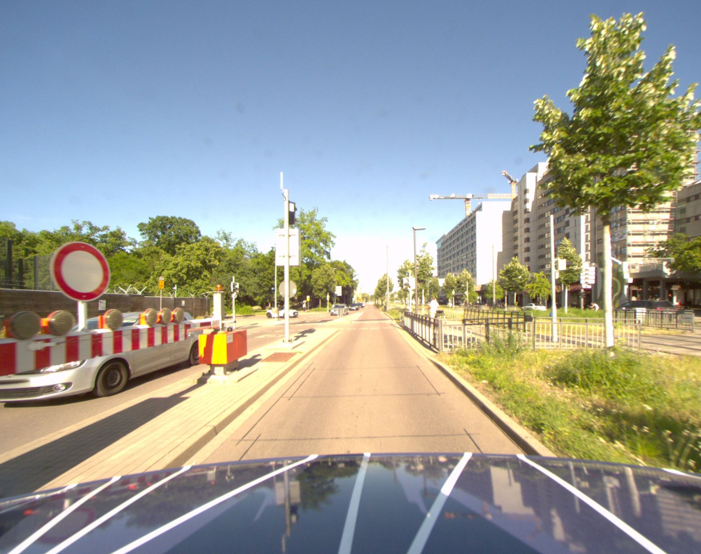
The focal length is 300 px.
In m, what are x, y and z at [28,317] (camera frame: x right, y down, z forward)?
(-10.74, 1.40, 10.60)

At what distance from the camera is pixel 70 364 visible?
9.67ft

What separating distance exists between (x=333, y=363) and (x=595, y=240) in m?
74.6

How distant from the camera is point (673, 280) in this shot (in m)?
38.1

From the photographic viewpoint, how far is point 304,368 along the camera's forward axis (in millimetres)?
7525

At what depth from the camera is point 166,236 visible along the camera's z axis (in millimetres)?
74887

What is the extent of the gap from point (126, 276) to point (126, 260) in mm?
1946

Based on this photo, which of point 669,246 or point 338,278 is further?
point 338,278

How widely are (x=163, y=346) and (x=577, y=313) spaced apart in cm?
2860

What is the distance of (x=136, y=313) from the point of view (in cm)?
1551

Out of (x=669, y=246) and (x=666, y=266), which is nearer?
(x=666, y=266)

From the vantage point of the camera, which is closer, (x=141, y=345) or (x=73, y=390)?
(x=141, y=345)

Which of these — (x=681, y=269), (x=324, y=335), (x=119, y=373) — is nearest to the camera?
(x=119, y=373)

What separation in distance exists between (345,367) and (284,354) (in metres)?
2.26

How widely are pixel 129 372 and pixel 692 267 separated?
49.7 m

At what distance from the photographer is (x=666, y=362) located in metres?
7.06

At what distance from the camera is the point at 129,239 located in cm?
4261

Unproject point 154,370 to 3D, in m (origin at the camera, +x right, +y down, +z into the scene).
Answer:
(-4.11, 2.00, 6.41)

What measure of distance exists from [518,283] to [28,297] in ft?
120

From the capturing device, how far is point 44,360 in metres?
2.73

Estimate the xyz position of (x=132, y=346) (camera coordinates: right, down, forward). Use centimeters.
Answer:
(-259, 84, 368)

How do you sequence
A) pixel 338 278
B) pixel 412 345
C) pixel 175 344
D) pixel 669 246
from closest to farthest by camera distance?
pixel 175 344, pixel 412 345, pixel 669 246, pixel 338 278

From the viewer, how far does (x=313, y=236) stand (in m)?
63.4
